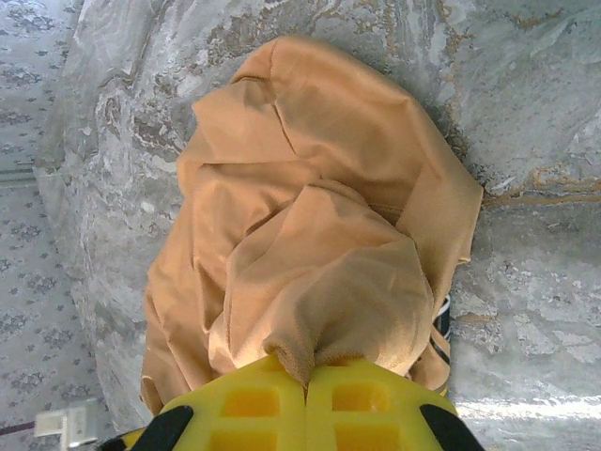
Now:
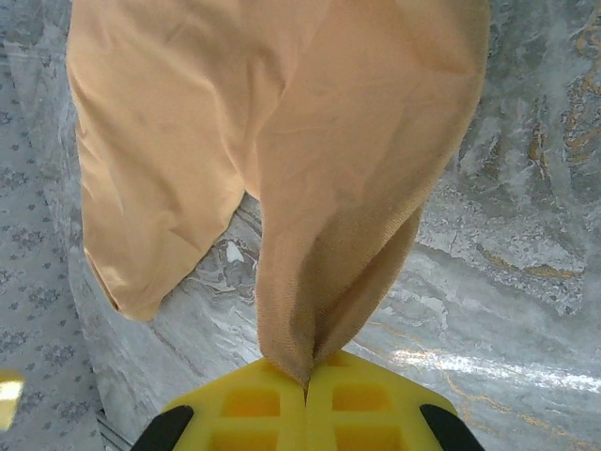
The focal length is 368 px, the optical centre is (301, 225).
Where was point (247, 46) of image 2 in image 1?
[220, 166]
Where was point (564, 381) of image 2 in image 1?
[511, 412]
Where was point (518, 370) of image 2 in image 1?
[476, 407]
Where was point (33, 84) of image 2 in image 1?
[58, 200]
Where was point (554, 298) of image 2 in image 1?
[484, 340]
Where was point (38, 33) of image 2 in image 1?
[61, 159]
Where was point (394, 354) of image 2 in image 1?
hidden
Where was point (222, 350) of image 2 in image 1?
hidden
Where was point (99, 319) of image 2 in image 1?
[127, 409]
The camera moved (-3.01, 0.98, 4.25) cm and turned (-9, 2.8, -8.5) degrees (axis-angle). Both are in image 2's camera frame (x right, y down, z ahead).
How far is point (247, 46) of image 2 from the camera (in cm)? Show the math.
Match in image 1: (220, 166)
Lens distortion: small
With the camera's turn undone = (220, 166) rotated by (9, -2.8, 8.5) degrees = (212, 90)
Shift in y = 90 − 46 = 44 px
Pixels from centre = 90 − 225 = -135 px
Depth = (focal length × move down − pixels from centre × move ahead) / shift = (368 × 0.98 − (-135) × 4.25) / 44 = (360.64 − (-573.75)) / 44 = 934.39 / 44 = 21.2 cm
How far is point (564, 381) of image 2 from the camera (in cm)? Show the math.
Match in image 1: (511, 412)
Lens distortion: small
With the camera's turn undone = (511, 412) rotated by (9, -2.8, 8.5) degrees = (452, 365)
Shift in x = 452 − 564 = -112 px
Pixels from centre = 452 − 301 = 151 px
Depth = (focal length × move right − pixels from centre × move ahead) / shift = (368 × (-3.01) − 151 × 4.25) / (-112) = (-1107.68 − 641.75) / (-112) = -1749.43 / (-112) = 15.6 cm
